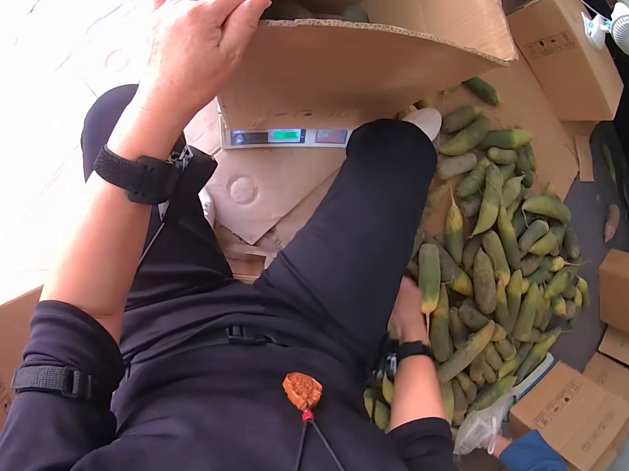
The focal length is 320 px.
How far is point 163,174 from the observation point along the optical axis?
222mm

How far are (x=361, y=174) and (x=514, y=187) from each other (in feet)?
2.388

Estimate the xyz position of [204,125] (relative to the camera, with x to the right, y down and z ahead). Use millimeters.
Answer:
(-265, -280, 736)

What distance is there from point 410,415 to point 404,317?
180mm

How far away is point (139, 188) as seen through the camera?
204 millimetres

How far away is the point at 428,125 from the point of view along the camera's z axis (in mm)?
725

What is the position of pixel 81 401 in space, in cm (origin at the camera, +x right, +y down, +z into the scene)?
(-14.6, 10.6, 14.4)

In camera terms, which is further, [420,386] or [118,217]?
[420,386]

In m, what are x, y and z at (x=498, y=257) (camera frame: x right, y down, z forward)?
(0.541, 0.051, 0.820)

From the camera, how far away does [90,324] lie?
0.195 m

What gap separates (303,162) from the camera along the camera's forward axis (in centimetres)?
81.7

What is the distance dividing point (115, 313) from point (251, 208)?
1.852 feet

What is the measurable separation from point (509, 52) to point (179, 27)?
327 millimetres

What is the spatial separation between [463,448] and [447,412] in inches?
14.93

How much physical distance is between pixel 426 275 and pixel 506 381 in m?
0.647

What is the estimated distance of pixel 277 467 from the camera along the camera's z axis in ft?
0.516

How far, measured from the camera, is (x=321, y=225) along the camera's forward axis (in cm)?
42.1

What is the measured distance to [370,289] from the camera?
1.260 ft

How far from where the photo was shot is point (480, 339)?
0.766 m
